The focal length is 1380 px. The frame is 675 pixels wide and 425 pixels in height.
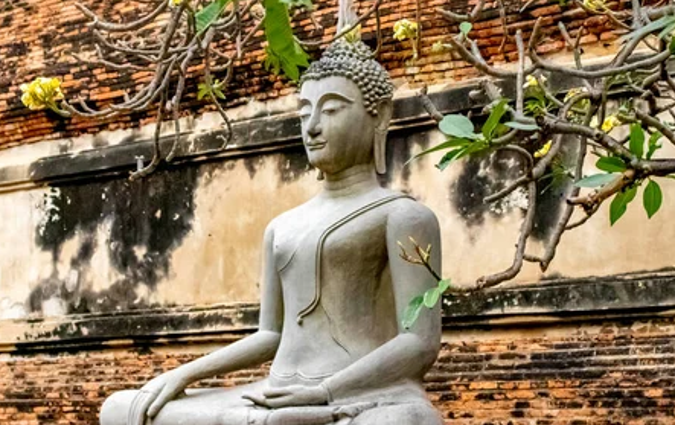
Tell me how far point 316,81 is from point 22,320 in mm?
5177

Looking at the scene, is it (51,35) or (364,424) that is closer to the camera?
(364,424)

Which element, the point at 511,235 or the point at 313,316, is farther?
the point at 511,235

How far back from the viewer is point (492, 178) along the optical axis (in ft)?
25.3

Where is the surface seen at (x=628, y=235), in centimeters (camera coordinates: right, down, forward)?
(151, 12, 716)

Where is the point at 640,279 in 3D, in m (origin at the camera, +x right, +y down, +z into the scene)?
(1.54, 0.34, 7.00)

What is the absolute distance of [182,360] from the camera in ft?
29.1

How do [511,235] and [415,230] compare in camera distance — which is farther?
[511,235]

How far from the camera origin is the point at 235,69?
8926 mm

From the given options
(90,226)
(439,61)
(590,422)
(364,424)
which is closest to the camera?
(364,424)

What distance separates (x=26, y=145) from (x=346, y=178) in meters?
5.32

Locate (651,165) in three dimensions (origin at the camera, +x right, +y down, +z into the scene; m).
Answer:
(0.82, -0.12, 3.62)

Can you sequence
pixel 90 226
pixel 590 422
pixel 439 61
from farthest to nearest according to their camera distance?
pixel 90 226 > pixel 439 61 > pixel 590 422

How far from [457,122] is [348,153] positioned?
150 cm

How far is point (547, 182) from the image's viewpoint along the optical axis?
730 centimetres

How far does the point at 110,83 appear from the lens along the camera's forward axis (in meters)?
9.49

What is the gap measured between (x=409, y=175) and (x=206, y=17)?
4.68 metres

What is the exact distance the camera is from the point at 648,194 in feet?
12.6

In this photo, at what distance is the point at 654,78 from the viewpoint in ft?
14.7

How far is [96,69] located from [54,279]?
4.96ft

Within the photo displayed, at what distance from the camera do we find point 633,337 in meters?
6.95

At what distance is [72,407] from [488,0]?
3824 mm

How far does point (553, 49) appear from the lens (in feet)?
25.0
